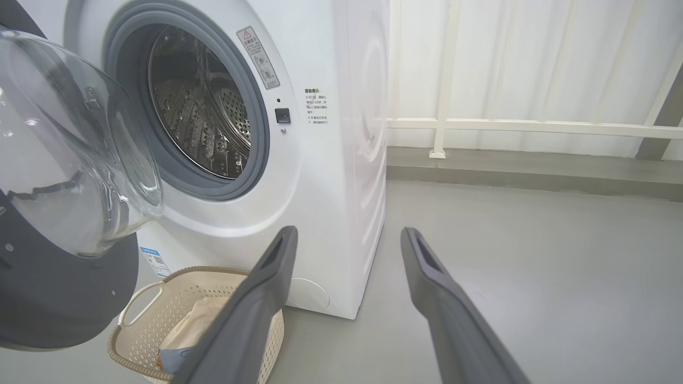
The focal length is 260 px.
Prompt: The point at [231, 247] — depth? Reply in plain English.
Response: Depth: 57.6 centimetres.

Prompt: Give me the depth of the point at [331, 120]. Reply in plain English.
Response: 36.2 centimetres or so.

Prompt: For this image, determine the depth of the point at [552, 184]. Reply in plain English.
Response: It's about 102.1 centimetres away.

